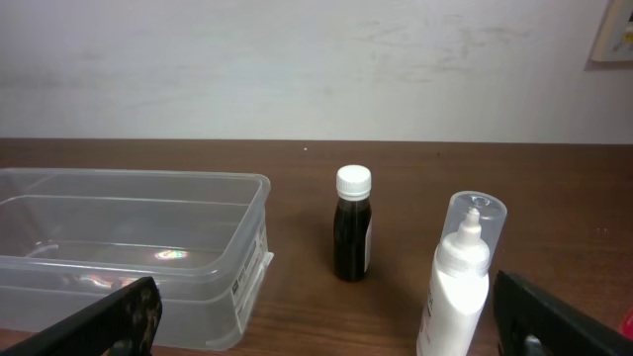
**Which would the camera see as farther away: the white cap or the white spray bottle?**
the white cap

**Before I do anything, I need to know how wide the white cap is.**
2.8 cm

